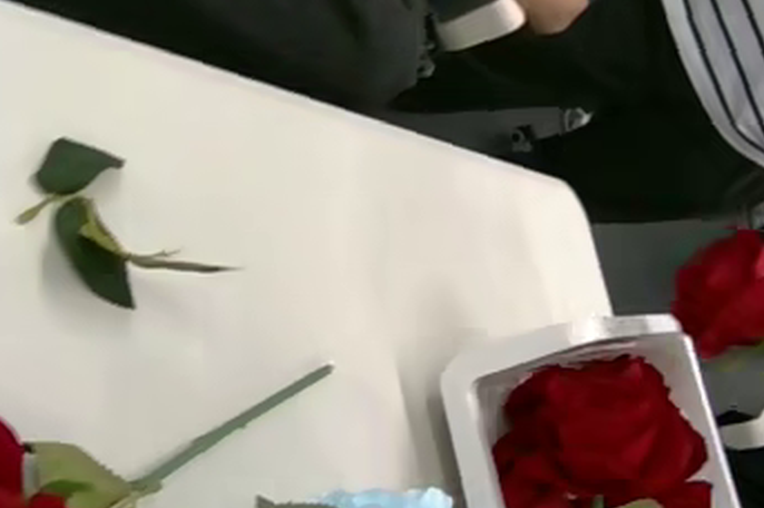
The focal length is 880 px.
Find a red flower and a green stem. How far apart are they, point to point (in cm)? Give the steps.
Red flower: at (560, 444), depth ≈ 54.3 cm
Green stem: at (203, 444), depth ≈ 42.5 cm
Gap in the image plane ≈ 21.1 cm
Depth gap = 54.3 − 42.5 = 11.8 cm
Straight-line distance = √(gap in the image plane² + depth gap²) = √(21.1² + 11.8²) = 24.2 cm
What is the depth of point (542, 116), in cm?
320.2
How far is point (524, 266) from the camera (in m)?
0.797
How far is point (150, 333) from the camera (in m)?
0.423
